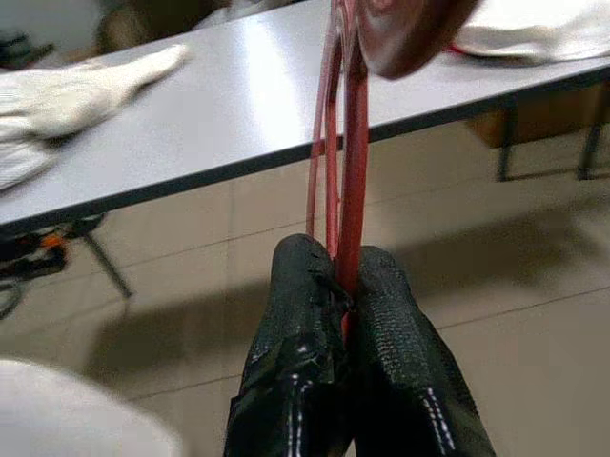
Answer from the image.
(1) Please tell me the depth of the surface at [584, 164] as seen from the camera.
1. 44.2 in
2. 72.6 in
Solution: 1
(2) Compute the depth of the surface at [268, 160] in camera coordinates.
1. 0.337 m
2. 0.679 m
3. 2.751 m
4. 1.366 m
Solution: 1
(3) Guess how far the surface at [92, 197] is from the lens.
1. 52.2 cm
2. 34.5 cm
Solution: 2
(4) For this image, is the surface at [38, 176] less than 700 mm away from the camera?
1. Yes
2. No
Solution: 1
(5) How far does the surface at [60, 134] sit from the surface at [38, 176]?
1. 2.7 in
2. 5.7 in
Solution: 1
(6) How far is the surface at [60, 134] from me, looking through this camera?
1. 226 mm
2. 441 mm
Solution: 2
